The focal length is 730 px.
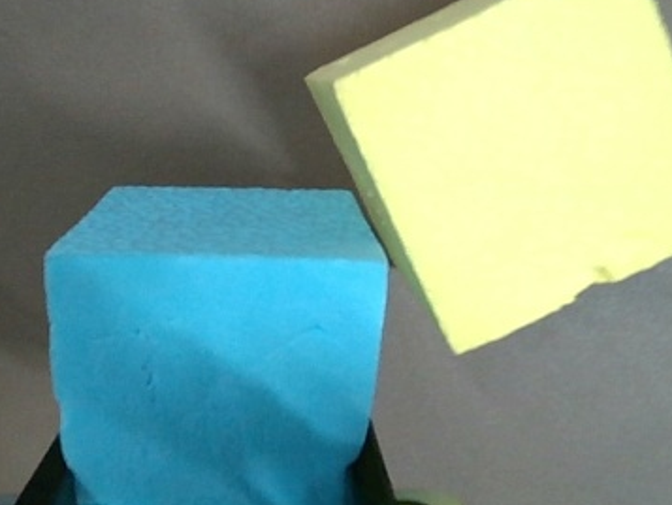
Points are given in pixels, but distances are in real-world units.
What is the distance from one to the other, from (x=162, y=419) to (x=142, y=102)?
3.55 inches

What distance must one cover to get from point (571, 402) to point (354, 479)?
0.106 meters

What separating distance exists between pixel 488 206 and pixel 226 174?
3.16 inches

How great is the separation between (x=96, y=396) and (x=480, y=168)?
0.080m

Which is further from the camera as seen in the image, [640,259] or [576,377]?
[576,377]

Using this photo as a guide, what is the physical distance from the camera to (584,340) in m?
0.215

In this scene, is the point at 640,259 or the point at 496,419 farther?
the point at 496,419

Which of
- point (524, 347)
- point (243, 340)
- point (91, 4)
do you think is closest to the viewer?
point (243, 340)

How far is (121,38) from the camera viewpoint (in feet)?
0.592

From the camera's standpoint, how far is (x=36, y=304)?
19.6cm

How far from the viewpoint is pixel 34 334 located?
198mm

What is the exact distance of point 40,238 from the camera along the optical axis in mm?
191

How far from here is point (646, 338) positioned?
8.55 inches

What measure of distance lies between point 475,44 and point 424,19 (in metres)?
0.052

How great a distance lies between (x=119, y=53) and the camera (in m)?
0.181

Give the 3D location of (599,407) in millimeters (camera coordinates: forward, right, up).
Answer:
(221, 75, -44)

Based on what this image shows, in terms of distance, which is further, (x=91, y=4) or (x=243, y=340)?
(x=91, y=4)

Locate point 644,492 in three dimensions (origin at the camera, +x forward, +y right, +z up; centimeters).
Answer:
(22.9, 9.0, -7.0)

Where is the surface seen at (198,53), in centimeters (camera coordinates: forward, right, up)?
(18.3, -3.6, 5.2)

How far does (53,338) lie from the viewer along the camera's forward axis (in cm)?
12.5

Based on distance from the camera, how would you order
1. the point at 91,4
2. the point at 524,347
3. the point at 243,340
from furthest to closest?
the point at 524,347 > the point at 91,4 > the point at 243,340

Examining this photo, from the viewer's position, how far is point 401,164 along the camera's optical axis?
13.4 cm

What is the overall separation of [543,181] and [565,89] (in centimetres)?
1.7
